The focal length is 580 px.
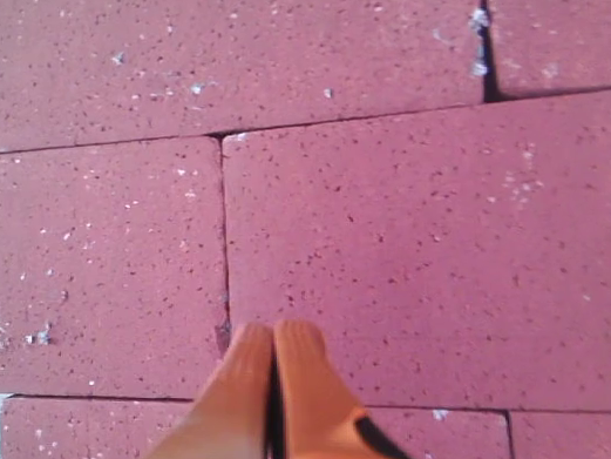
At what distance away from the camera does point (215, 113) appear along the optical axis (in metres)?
0.256

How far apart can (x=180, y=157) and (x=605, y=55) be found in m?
0.176

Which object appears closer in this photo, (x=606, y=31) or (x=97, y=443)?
(x=606, y=31)

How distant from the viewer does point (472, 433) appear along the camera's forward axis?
0.231m

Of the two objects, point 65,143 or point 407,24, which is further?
point 65,143

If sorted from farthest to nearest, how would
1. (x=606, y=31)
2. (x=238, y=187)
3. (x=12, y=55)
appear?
(x=12, y=55), (x=238, y=187), (x=606, y=31)

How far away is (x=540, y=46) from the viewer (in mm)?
223

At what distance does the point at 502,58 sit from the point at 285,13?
0.091 metres

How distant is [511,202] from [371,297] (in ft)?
0.218

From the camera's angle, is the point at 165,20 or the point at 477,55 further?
the point at 165,20

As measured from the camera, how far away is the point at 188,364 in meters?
0.263

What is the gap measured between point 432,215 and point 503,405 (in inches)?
3.04

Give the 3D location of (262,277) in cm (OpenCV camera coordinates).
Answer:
(-1.9, 2.1, 25.3)

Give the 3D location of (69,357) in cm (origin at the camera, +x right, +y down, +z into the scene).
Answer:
(-11.4, 6.2, 27.8)

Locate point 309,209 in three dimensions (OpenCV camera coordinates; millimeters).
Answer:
(1, -9, 247)

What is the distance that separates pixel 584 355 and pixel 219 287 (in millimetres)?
147

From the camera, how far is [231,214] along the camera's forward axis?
0.838 ft

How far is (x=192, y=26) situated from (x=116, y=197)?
8.7 cm

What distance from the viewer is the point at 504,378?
0.229 metres

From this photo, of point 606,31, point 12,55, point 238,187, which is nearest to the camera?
point 606,31

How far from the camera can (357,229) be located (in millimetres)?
242

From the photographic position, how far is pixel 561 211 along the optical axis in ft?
0.731

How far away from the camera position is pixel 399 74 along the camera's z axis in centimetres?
23.6
